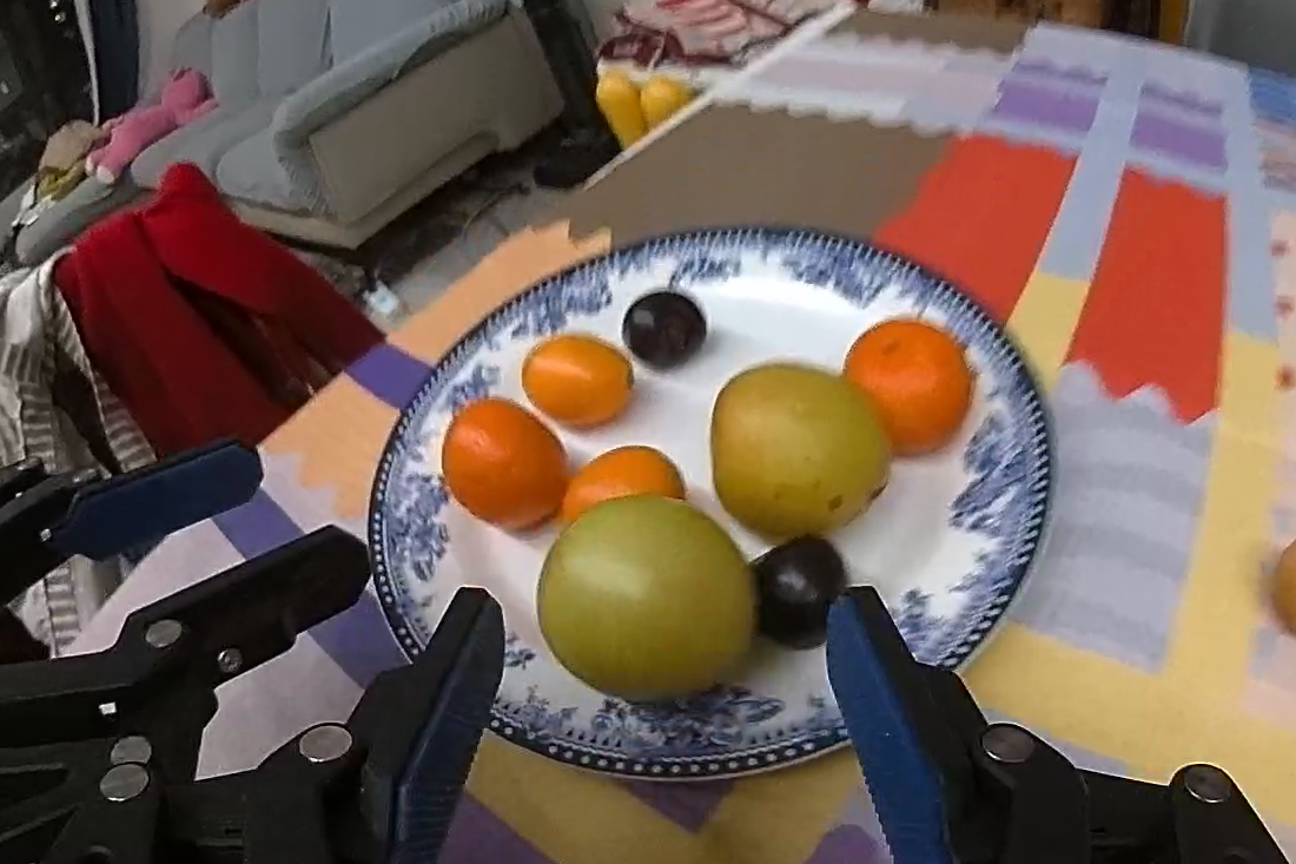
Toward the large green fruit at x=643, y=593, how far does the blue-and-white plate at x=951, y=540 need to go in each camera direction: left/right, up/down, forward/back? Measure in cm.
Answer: 8.1 centimeters to the left, 0.3 centimeters down, 3.6 centimeters back
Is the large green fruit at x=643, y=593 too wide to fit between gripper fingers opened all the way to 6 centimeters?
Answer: no
